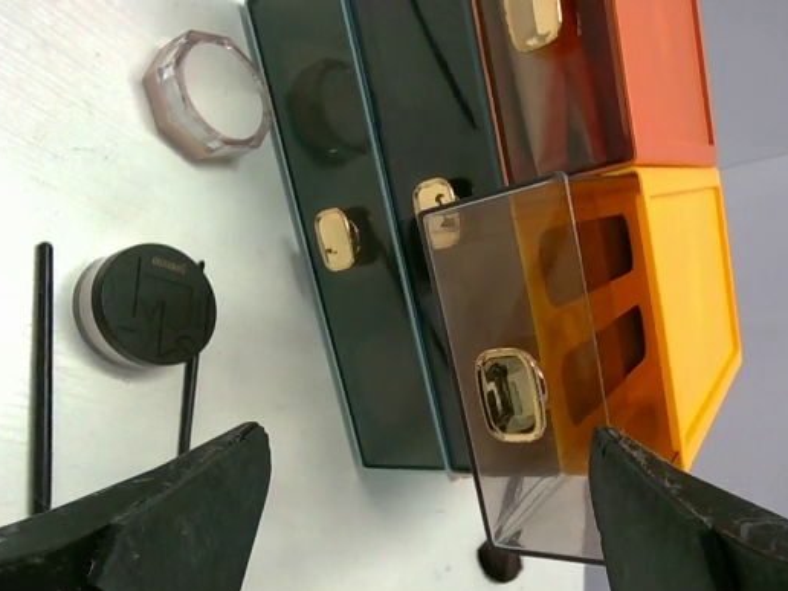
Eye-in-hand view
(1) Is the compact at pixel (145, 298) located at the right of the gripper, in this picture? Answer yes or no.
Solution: no
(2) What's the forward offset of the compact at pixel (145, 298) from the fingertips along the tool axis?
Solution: 131 mm
